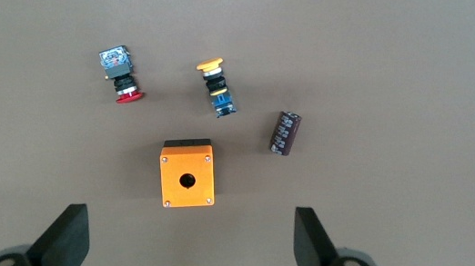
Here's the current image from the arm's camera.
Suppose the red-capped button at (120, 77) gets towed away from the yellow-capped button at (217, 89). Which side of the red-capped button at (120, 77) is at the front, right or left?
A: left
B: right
A: left
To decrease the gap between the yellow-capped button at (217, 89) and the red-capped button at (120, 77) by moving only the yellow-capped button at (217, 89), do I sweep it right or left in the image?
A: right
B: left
B: left
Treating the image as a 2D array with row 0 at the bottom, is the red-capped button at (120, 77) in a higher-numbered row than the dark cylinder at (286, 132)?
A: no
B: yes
B: yes
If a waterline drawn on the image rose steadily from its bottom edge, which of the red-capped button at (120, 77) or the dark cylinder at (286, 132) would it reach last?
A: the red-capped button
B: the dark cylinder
A: the red-capped button
